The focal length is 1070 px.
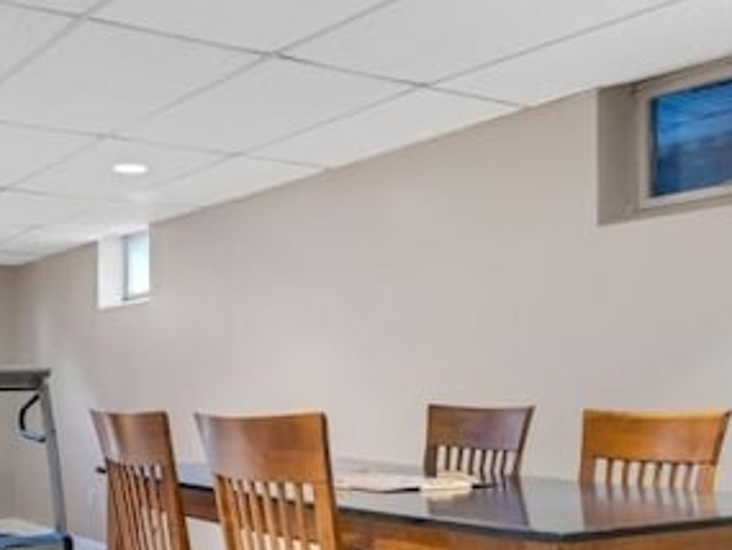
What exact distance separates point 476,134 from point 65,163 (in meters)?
1.82

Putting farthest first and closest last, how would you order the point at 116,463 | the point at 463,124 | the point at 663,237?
1. the point at 463,124
2. the point at 663,237
3. the point at 116,463

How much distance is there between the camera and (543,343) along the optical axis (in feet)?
12.7

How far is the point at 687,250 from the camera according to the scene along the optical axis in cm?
347

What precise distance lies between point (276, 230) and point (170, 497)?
2.89 metres

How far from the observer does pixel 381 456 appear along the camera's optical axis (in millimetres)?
4535

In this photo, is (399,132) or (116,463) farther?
(399,132)

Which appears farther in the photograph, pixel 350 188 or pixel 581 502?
pixel 350 188

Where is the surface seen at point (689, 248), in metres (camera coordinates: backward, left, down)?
(-3.46, -1.01, -0.08)

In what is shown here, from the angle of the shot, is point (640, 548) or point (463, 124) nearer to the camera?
point (640, 548)

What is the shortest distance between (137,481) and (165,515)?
175mm

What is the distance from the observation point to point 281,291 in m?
5.26

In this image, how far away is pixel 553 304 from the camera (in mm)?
3863

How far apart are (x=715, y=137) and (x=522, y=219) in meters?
0.71

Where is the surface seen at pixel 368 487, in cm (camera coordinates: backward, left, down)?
(-253, -1, 51)

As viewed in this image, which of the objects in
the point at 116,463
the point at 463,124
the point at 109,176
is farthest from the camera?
the point at 109,176

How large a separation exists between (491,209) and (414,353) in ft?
2.25

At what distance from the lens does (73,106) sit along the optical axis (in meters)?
3.80

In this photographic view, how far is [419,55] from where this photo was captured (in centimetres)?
335

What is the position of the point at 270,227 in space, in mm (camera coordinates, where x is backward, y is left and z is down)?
(-5364, 480, -234)

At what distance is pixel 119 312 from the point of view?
6.79 m

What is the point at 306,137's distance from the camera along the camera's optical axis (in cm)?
432

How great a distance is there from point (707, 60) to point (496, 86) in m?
0.65
